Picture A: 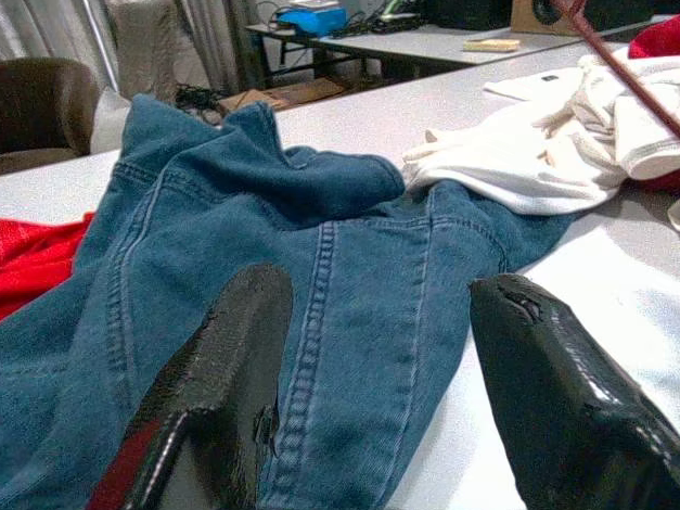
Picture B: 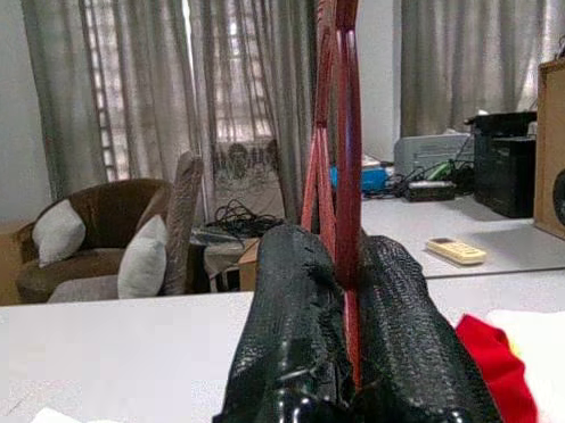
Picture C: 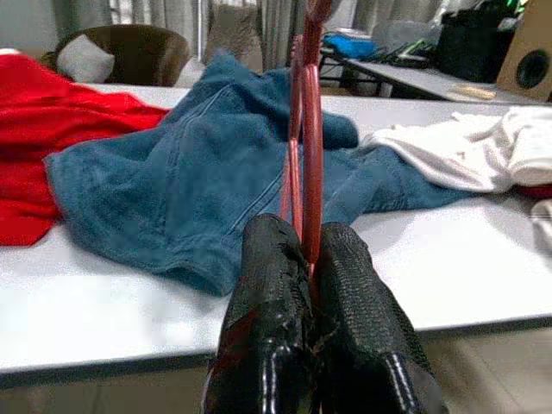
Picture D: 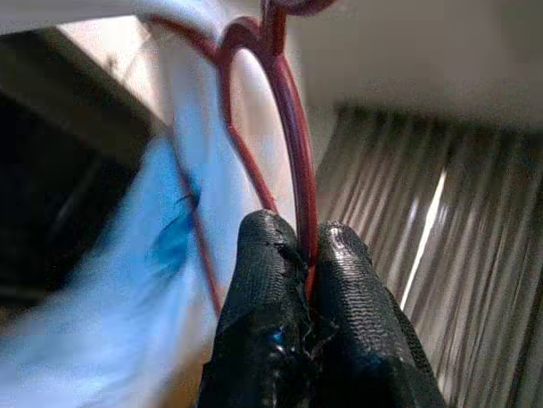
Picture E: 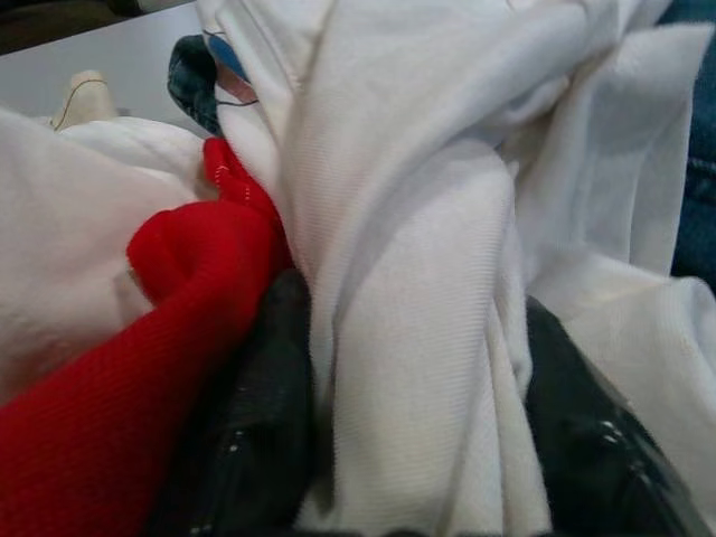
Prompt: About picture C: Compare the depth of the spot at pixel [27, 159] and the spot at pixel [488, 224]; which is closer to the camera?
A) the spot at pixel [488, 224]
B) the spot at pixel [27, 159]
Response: B) the spot at pixel [27, 159]

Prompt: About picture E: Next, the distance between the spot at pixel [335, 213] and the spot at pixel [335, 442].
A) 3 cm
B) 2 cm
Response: A) 3 cm

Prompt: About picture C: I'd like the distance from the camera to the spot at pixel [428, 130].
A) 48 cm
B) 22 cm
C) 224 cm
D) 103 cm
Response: A) 48 cm

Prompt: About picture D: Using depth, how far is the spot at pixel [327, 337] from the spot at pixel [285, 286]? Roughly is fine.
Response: 1 cm

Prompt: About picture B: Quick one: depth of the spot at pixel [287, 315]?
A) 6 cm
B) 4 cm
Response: A) 6 cm

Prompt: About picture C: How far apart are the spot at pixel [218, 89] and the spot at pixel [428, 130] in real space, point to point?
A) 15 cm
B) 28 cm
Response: B) 28 cm

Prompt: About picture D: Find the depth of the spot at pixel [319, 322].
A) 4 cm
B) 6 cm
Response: B) 6 cm

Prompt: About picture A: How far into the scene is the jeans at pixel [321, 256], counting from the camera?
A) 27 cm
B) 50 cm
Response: A) 27 cm

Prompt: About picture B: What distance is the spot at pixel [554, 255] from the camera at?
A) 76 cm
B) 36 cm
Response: A) 76 cm

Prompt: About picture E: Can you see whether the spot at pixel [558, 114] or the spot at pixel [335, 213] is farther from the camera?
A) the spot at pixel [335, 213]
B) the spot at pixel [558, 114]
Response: B) the spot at pixel [558, 114]

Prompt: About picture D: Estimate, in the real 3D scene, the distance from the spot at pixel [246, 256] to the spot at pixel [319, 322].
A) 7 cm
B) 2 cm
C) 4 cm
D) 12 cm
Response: B) 2 cm

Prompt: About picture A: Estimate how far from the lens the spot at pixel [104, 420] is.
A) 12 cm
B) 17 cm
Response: B) 17 cm

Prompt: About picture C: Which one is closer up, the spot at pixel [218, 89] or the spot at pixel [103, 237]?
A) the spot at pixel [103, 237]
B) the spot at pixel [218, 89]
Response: A) the spot at pixel [103, 237]

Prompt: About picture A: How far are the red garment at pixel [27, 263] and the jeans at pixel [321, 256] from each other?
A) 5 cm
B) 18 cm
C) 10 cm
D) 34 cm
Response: B) 18 cm

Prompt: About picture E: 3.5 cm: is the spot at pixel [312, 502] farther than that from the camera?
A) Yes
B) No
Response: A) Yes

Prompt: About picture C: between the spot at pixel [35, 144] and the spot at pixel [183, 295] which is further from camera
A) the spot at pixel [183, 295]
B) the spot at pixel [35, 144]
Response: B) the spot at pixel [35, 144]

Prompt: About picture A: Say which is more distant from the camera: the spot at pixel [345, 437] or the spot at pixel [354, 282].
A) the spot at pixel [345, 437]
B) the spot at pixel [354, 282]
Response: B) the spot at pixel [354, 282]

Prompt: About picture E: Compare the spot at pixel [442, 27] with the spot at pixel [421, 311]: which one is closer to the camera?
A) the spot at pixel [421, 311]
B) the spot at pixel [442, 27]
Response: A) the spot at pixel [421, 311]

